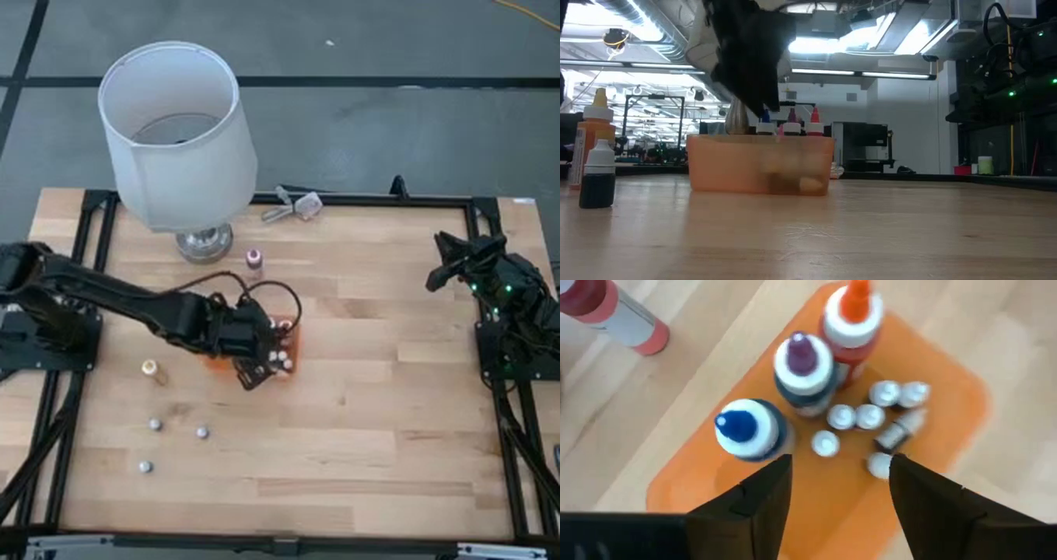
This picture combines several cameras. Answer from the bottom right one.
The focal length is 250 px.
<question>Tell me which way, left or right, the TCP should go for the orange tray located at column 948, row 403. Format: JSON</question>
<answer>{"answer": "right"}</answer>
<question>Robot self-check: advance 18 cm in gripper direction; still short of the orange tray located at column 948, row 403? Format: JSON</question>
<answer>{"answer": false}</answer>
